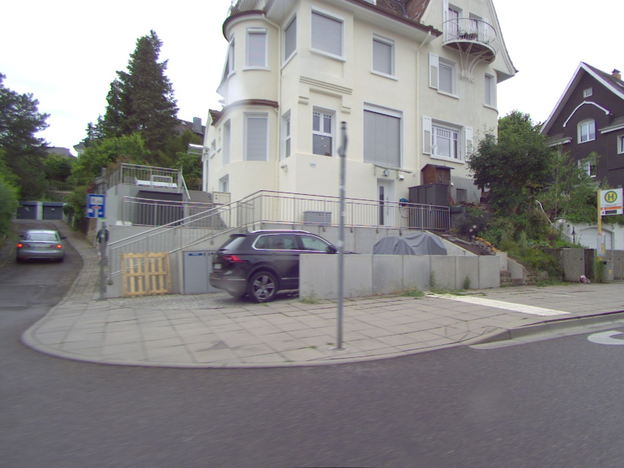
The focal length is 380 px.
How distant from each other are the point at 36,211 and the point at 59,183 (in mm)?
8913

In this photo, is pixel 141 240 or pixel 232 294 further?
pixel 141 240

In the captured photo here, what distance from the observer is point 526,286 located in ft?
35.9

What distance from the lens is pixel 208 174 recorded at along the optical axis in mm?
19533

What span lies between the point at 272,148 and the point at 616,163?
1213 inches

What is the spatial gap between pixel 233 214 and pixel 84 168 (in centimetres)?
1629

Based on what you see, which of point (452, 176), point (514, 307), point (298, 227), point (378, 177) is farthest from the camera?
point (452, 176)

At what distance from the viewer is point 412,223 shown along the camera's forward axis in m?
14.6

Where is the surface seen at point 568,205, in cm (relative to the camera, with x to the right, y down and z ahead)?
(1340, -143, 1920)

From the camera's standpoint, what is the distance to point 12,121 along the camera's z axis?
40043 millimetres

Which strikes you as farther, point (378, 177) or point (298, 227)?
point (378, 177)

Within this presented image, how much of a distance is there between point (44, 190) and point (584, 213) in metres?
71.3

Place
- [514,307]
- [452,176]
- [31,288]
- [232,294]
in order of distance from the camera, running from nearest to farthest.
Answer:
1. [514,307]
2. [232,294]
3. [31,288]
4. [452,176]

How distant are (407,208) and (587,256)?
7.51 m

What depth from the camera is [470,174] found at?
18761 mm

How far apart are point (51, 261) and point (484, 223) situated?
19131 mm

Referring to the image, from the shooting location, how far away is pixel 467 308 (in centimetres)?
714

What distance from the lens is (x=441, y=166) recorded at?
1669 centimetres

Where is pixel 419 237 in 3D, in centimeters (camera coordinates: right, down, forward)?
(340, 11, 1197)

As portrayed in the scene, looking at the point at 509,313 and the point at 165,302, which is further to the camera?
the point at 165,302

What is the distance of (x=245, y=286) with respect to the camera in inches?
343

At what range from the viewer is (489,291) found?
9.65 metres

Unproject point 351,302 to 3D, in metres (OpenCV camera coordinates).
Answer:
(0.85, 1.41, 8.11)
